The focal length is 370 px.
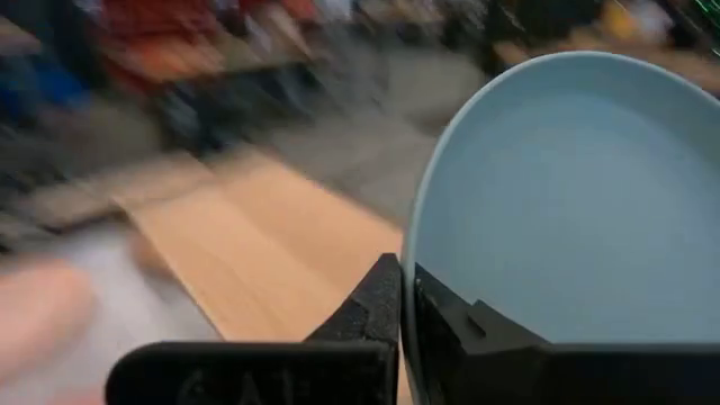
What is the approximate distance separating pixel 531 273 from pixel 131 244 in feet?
2.054

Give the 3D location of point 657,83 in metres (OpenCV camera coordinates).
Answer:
(0.124, -0.051, 0.152)

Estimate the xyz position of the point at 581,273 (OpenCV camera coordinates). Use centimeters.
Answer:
(8.7, 2.7, 14.4)

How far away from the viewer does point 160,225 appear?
38.3cm

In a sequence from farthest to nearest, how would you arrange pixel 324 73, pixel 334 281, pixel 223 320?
pixel 324 73
pixel 334 281
pixel 223 320

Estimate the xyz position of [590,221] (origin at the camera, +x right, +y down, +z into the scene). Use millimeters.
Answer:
(94, 7, 148)

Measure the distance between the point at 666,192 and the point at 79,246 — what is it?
2.366ft

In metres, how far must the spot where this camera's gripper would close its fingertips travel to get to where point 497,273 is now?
0.048

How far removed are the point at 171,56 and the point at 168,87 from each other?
11.43 inches

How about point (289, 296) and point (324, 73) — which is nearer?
point (289, 296)

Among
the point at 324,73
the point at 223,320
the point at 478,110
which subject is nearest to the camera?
the point at 478,110

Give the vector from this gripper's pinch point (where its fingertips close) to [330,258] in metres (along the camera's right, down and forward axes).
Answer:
(-0.040, 0.032, 0.234)

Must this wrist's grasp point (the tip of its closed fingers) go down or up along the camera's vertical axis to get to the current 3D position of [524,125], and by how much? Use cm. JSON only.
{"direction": "up", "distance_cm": 5.0}

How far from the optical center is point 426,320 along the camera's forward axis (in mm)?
78

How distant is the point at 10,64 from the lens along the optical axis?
2449 mm

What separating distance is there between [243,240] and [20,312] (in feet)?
1.139

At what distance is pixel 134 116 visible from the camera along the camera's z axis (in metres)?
2.985

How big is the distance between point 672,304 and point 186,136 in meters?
3.004

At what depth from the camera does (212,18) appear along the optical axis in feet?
9.237

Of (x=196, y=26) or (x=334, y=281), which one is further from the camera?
(x=196, y=26)

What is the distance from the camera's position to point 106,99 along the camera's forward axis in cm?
288.1

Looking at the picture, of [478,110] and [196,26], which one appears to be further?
[196,26]

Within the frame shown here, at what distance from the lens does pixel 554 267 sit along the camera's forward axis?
0.142 m

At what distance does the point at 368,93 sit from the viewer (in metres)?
3.803

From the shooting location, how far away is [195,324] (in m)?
0.455

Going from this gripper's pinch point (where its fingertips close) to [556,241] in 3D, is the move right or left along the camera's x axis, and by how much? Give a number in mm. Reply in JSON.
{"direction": "right", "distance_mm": 67}

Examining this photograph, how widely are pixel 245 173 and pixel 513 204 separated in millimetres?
414
